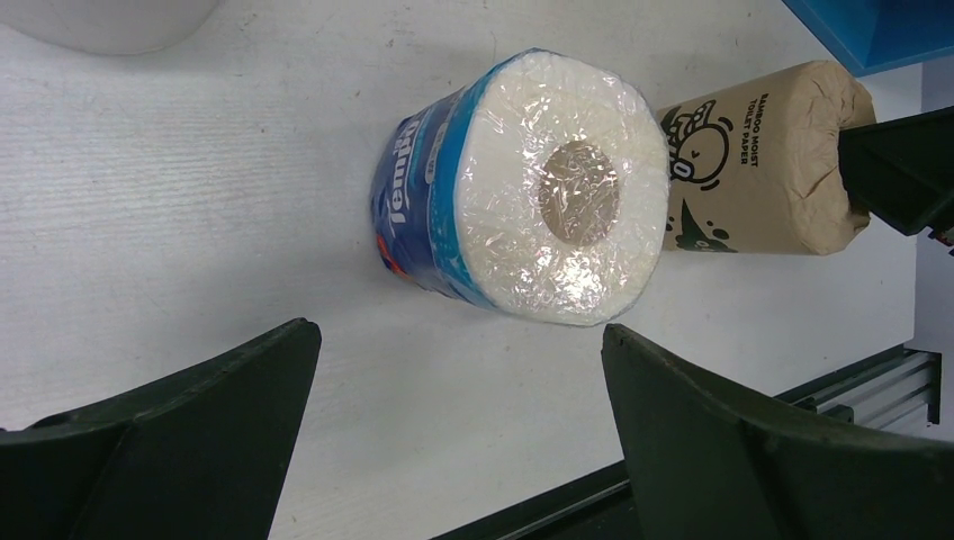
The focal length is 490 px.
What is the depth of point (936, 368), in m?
0.611
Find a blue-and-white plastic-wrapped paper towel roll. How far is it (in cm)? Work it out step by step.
Position in the image: (521, 190)
Edge pixels: (489, 307), (564, 57)
Span in pixels = √((564 - 489)² + (307 - 57)²) = 261 px
Actual span ≈ 9.7 cm
Depth = focal length · actual span / span in pixels = 490 · 9.7 / 261 = 18.2 cm
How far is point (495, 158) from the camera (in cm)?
17.1
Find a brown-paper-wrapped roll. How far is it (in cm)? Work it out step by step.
Position in the image: (759, 196)
Edge pixels: (766, 77), (766, 252)
Span in pixels = 252 - 77 = 175 px
Actual span ≈ 9.4 cm
Depth = focal length · actual span / span in pixels = 490 · 9.4 / 175 = 26.3 cm
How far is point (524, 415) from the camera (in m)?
0.323
